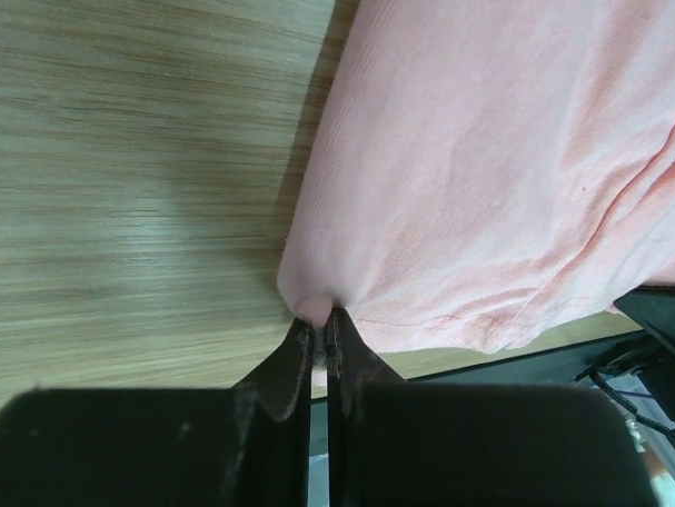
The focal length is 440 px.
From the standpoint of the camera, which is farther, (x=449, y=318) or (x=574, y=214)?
(x=449, y=318)

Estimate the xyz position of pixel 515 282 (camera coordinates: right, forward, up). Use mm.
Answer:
(67, 163, -11)

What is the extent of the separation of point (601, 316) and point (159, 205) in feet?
0.977

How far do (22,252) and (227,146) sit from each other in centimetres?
4.8

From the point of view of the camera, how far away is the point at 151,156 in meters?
0.080

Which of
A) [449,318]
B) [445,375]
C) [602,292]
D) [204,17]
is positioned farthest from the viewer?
[445,375]

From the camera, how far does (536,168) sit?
0.116m

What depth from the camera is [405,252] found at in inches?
4.96

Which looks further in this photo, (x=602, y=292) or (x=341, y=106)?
(x=602, y=292)

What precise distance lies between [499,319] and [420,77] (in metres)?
0.130

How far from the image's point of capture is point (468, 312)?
0.560 feet

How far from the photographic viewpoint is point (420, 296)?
0.485 feet

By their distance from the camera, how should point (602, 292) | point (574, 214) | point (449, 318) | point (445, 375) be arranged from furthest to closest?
point (445, 375)
point (602, 292)
point (449, 318)
point (574, 214)

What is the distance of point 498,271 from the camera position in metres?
0.153

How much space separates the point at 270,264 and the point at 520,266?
91 millimetres

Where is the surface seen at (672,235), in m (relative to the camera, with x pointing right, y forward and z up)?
(0.144, 0.187, 0.008)

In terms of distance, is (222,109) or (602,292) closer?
(222,109)

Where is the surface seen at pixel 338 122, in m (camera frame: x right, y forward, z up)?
(0.000, 0.087, 0.026)

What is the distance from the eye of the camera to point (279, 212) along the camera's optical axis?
10.5 cm

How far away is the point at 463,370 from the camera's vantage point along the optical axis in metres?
0.279

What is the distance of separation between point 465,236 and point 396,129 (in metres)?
0.050

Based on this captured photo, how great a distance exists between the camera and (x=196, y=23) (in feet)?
0.213
